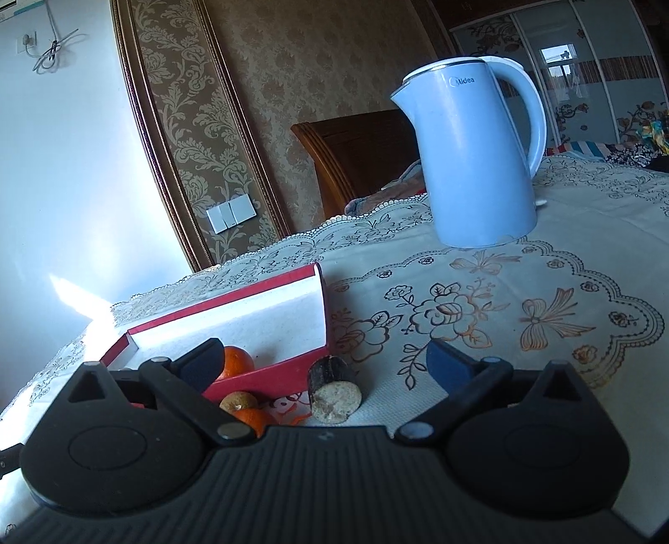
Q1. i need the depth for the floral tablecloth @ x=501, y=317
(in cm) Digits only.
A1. 21.3

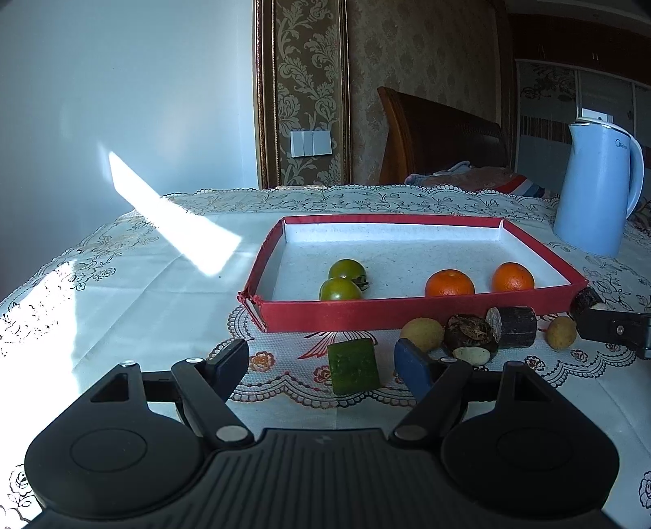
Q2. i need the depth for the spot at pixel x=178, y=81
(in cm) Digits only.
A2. 67.9

